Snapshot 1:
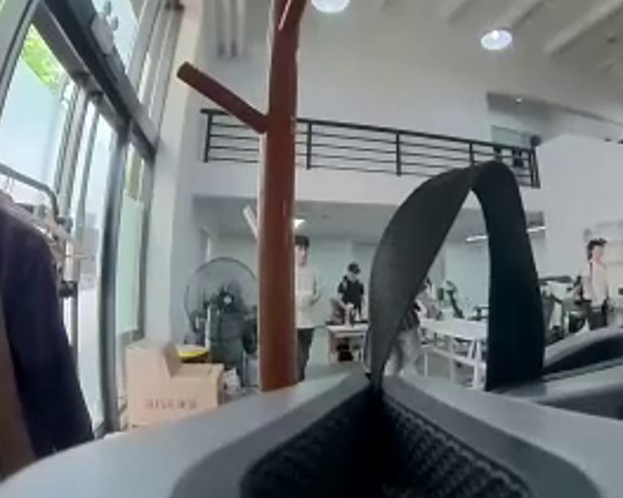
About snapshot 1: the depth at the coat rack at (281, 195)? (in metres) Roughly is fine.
0.3
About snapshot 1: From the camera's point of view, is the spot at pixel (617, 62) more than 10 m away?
No.
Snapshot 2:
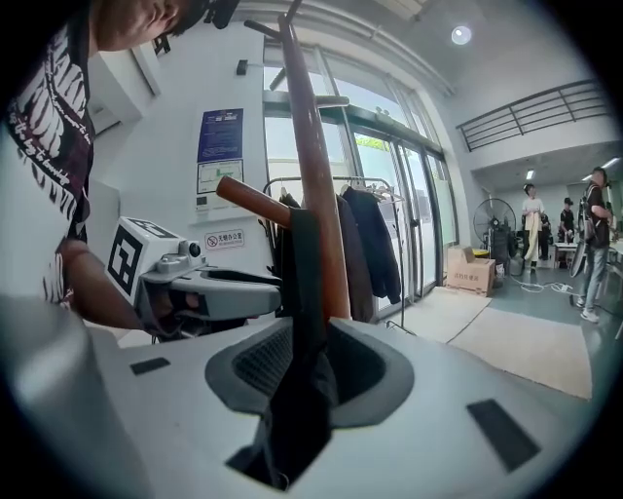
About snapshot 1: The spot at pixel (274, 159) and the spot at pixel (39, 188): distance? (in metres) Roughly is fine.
1.1
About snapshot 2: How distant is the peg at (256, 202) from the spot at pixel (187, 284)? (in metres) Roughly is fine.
0.1
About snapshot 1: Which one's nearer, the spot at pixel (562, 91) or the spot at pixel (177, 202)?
spot at pixel (177, 202)
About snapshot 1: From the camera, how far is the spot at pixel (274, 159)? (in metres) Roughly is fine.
0.3
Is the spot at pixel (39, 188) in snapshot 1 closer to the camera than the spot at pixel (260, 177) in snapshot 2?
No.
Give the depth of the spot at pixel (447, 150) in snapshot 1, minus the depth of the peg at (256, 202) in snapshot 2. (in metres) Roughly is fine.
5.2
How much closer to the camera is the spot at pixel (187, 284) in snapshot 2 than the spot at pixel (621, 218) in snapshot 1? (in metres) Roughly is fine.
4.0
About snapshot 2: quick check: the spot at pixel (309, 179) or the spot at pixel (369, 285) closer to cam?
spot at pixel (309, 179)
